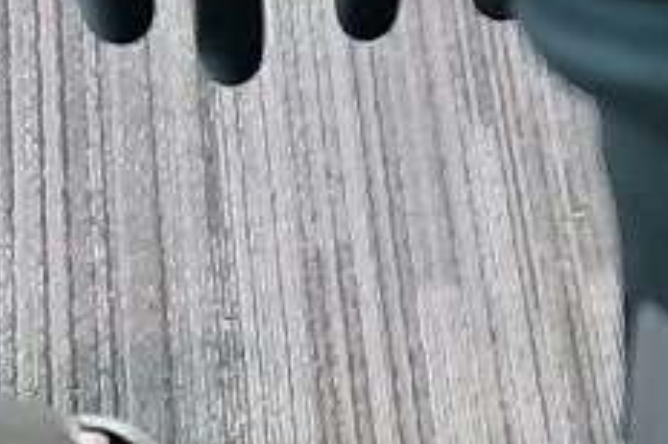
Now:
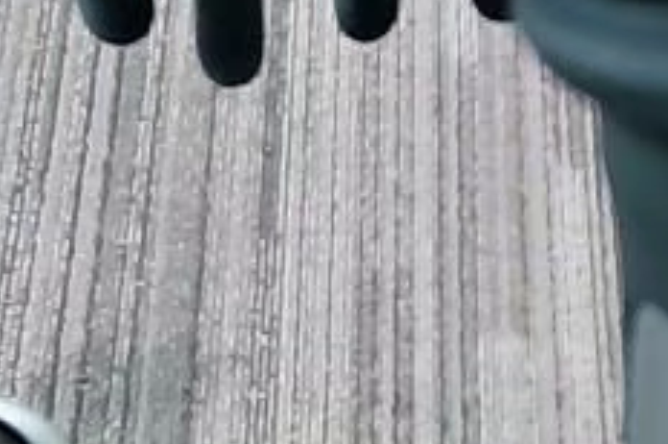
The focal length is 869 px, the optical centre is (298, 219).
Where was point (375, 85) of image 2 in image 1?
[296, 79]
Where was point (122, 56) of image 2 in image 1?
[63, 91]
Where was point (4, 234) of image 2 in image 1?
out of view
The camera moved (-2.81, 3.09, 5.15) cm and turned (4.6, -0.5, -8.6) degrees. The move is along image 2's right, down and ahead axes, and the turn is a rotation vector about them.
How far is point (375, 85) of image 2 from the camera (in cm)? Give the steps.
In image 1: (296, 79)
Lens distortion: small
With the camera's turn undone = (296, 79) rotated by (-4.6, 0.5, 8.6) degrees = (319, 151)
Shift in y = 151 - 85 = 66 px
Pixels from centre = 151 - 219 = -68 px
Depth = (focal length · move down - pixels from centre · move ahead) / shift = (869 · 3.09 - (-68) · 5.15) / 66 = (2685.21 - (-350.2)) / 66 = 3035.41 / 66 = 46.0 cm
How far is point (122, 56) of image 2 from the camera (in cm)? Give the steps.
In image 1: (63, 91)
Lens distortion: small
With the camera's turn undone = (63, 91) rotated by (-4.6, 0.5, 8.6) degrees = (90, 129)
Shift in y = 129 - 56 = 73 px
Pixels from centre = 129 - 219 = -90 px
Depth = (focal length · move down - pixels from centre · move ahead) / shift = (869 · 3.09 - (-90) · 5.15) / 73 = (2685.21 - (-463.5)) / 73 = 3148.71 / 73 = 43.1 cm
